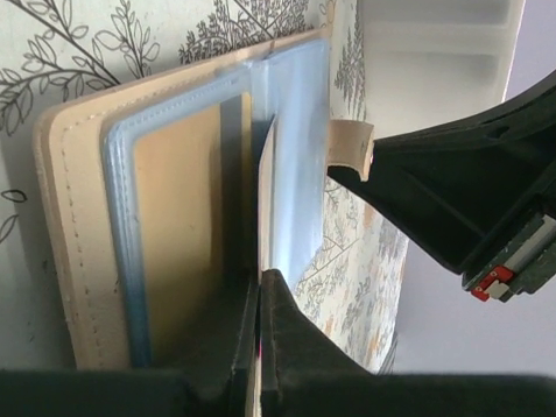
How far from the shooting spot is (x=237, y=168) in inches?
5.63

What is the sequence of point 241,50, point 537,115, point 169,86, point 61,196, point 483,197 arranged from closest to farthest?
point 61,196 < point 169,86 < point 241,50 < point 537,115 < point 483,197

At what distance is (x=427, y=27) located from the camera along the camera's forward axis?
26.0 centimetres

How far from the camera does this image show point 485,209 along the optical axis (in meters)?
0.219

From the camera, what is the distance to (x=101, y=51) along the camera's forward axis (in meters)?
0.094

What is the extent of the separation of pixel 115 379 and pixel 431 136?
21.2cm

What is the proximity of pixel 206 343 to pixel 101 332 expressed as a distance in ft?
0.077

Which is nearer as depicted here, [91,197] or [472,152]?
[91,197]

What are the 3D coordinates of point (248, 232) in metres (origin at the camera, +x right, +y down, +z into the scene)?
(-0.009, 0.007, 0.158)

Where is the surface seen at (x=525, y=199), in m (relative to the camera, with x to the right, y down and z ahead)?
(0.099, -0.004, 0.203)

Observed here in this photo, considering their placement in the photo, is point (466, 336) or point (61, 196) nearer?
point (61, 196)

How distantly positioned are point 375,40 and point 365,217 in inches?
5.73

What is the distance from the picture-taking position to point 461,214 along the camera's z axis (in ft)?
0.734

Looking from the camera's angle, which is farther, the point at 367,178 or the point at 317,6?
the point at 367,178

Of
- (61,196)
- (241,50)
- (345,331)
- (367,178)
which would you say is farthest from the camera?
(345,331)

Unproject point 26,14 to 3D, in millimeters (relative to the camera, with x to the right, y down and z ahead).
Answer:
(-39, -30, 77)

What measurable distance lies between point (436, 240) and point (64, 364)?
0.585 ft

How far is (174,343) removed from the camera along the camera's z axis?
0.121 metres

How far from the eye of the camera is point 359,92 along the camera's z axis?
0.978 feet

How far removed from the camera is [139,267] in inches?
4.05

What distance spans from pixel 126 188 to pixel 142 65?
1.12 inches

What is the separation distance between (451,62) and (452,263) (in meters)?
0.112

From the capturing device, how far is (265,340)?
9.0 cm
